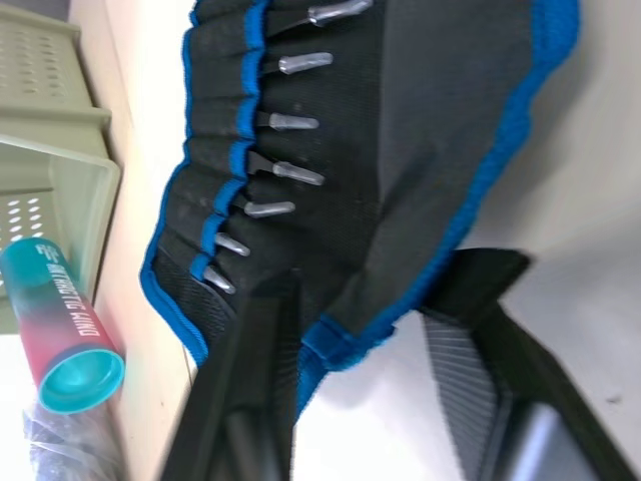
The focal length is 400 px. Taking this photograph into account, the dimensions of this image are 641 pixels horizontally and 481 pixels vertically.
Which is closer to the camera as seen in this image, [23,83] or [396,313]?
[396,313]

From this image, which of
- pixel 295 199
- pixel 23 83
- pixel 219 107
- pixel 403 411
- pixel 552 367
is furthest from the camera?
pixel 23 83

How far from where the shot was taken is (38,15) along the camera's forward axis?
0.469 meters

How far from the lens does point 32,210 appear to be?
547mm

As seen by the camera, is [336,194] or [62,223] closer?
[336,194]

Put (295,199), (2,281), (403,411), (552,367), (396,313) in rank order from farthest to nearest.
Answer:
(2,281)
(295,199)
(403,411)
(396,313)
(552,367)

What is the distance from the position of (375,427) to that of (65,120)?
0.382 metres

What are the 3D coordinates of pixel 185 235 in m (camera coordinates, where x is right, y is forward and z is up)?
(-0.067, 0.195, 0.002)

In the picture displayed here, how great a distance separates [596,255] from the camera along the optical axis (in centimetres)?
8.0

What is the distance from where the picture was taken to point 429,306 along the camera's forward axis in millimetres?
79

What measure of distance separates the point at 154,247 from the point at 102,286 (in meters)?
0.236

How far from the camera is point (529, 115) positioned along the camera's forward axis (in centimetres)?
8.3

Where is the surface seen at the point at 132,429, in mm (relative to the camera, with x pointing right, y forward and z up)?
(-158, 326, -158)

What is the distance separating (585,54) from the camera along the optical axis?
0.081m

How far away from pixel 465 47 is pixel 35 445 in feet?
1.375

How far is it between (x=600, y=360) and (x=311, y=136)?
0.353 ft

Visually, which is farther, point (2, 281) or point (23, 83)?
point (2, 281)

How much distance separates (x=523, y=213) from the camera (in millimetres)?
89

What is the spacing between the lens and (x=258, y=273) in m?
0.149

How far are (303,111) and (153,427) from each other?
0.846ft

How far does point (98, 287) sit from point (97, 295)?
0.011m

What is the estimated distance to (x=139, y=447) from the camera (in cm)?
31.1

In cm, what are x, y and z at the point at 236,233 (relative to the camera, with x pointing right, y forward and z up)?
(-3.5, 16.5, 0.3)
